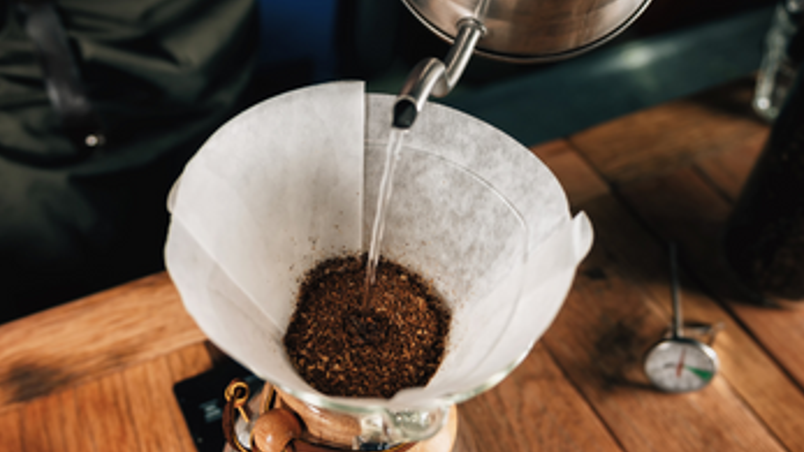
Query: 100 centimeters: is the metal thermometer at pixel <680, 351> farther than that from the camera? Write 1 for yes and 0 for no.
Result: 0
Query: 100 centimeters: is the black apron at pixel <135, 79> farther than that from the camera? Write 1 for yes and 0 for no.
Result: 0
Query: 90 centimeters: is point <598, 300> farther than that from the camera? Write 1 for yes and 0 for no.
Result: 0
